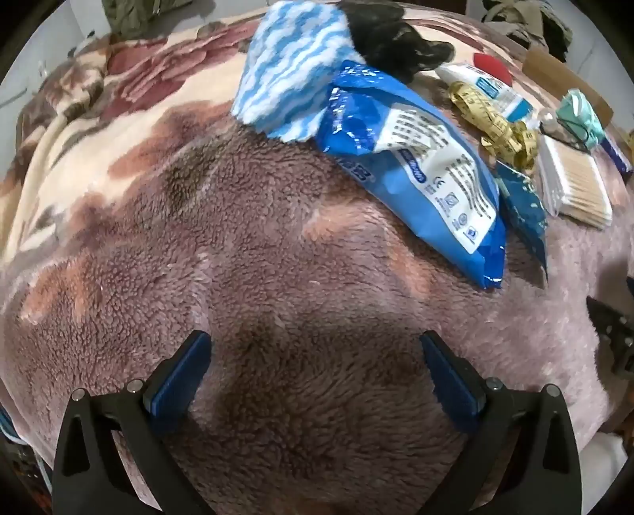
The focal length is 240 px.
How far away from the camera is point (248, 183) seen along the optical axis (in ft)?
0.355

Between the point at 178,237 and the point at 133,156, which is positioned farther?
the point at 133,156

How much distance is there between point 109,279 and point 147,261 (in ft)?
0.084

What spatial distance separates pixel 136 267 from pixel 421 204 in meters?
0.136

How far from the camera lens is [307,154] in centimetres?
10.6

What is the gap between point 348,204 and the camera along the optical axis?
4.01 inches

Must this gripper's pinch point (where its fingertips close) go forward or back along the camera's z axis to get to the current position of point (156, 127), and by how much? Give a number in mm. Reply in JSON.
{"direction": "forward", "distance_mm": 28}

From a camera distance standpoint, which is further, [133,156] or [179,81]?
[179,81]

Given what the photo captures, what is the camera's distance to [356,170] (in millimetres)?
101

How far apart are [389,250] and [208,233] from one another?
0.080 m

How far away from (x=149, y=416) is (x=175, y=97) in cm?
36.0

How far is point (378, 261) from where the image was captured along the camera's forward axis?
92mm

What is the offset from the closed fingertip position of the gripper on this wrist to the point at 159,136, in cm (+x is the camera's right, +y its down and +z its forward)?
(-12.7, -13.9, 1.7)

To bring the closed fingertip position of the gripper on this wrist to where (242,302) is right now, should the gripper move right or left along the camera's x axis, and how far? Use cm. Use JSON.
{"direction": "left", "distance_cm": 2.8}

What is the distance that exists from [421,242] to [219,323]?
89 mm

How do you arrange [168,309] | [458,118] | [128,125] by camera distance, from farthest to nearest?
[128,125] → [458,118] → [168,309]

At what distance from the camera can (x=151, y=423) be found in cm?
4.9

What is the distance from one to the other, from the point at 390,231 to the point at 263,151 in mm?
71

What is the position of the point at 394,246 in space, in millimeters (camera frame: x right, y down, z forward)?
(31, -7, 94)

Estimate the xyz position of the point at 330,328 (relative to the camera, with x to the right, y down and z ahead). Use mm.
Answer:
(5, 22, 82)

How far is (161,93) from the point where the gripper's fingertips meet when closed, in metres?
0.442

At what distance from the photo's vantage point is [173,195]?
0.372 ft

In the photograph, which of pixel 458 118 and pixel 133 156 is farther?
pixel 133 156

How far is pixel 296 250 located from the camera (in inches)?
3.83

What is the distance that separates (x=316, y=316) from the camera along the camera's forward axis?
0.278 ft

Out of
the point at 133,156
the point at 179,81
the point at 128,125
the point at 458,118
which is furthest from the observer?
the point at 179,81

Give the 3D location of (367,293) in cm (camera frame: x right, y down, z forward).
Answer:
(1.9, 1.0, 8.7)
